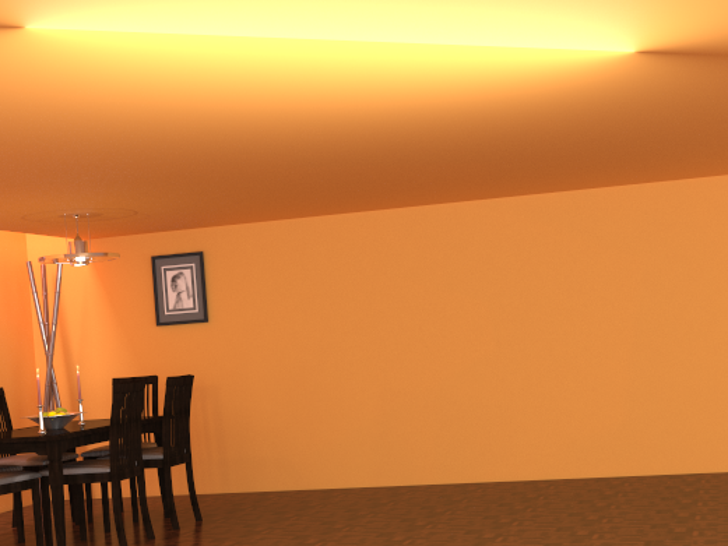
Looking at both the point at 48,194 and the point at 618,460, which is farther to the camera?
the point at 618,460

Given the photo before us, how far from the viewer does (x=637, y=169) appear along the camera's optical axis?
21.6 ft

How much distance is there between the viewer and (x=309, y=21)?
10.2ft

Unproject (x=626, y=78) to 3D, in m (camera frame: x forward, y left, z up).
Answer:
(4.11, -0.87, 0.64)

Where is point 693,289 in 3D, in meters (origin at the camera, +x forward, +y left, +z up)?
(7.15, -1.92, -0.10)

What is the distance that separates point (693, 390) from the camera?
713 cm

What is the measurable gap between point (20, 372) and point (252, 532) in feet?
8.93

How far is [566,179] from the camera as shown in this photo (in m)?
6.79

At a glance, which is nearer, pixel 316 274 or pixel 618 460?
pixel 618 460

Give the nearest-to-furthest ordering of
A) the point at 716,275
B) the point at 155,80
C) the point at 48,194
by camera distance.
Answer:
the point at 155,80 < the point at 48,194 < the point at 716,275

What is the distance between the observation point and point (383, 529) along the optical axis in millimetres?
5891

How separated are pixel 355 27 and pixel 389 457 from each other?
188 inches

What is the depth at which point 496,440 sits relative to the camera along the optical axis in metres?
7.45

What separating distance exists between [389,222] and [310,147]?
8.65ft

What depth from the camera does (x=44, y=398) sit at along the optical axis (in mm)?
7968

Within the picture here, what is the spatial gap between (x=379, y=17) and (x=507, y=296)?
4480 mm

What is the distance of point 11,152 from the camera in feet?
15.5

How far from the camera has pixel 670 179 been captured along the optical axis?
7140 mm

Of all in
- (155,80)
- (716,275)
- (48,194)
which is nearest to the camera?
(155,80)

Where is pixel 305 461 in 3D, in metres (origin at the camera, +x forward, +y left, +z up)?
(7.79, 0.37, -1.19)

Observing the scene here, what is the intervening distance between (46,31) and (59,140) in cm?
152

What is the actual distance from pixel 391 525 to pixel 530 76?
9.15 ft

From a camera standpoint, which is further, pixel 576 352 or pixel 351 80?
pixel 576 352
